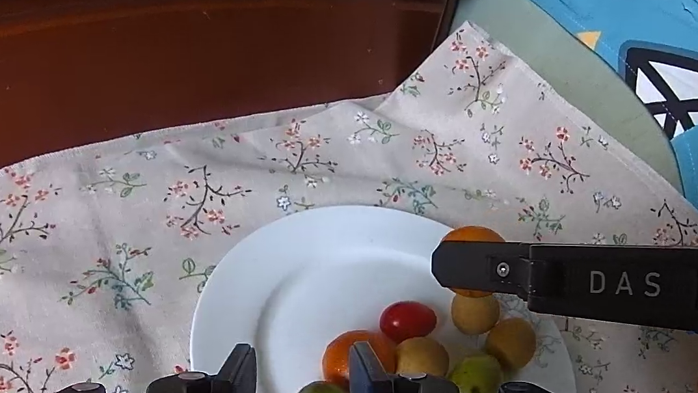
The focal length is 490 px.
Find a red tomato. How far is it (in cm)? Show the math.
Position in the image: (408, 321)
Edge pixels: (380, 328), (435, 312)
Apparent span = √((435 - 380)² + (328 - 312)²) = 57 px
Real span ≈ 3.0 cm
Distance from the camera = focal length × real span / apparent span = 490 × 3.0 / 57 = 25.8 cm
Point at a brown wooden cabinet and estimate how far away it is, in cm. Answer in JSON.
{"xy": [149, 48], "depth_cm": 28.1}
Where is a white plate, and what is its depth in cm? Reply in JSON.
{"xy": [305, 257], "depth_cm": 27.4}
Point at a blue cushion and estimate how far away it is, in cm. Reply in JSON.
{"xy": [662, 17], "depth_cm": 23.6}
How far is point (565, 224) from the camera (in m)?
0.341
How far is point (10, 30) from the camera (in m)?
0.222
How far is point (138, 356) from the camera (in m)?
0.219
